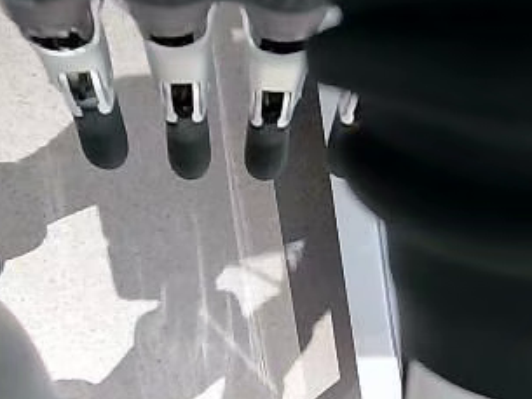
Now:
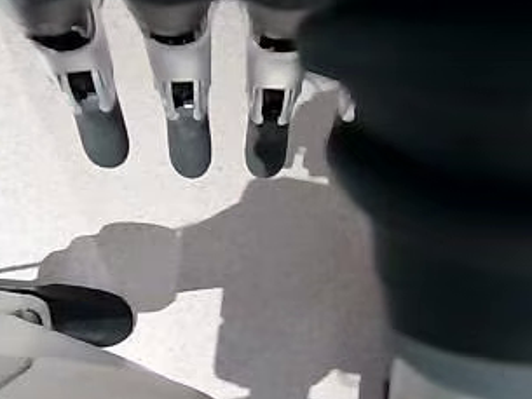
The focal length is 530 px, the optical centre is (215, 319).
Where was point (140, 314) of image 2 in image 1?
[8, 255]
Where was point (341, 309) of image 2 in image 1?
[208, 192]
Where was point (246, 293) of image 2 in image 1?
[111, 204]
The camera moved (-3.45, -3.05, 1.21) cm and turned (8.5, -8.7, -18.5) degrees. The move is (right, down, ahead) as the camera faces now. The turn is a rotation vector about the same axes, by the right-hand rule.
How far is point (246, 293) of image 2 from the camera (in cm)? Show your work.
Same point in image 1: (111, 204)
Lens distortion: small
Corrected for the turn = (111, 204) rotated by (-8.5, 8.7, 18.5) degrees = (221, 271)
Parallax in x = 221 − 246 = -25 px
Pixels from centre = 221 − 215 = 6 px
Depth = (focal length × move right − pixels from centre × move ahead) ÷ parallax = (530 × (-3.45) − 6 × 1.21) ÷ (-25) = (-1828.5 − 7.26) ÷ (-25) = -1835.76 ÷ (-25) = 73.4 cm
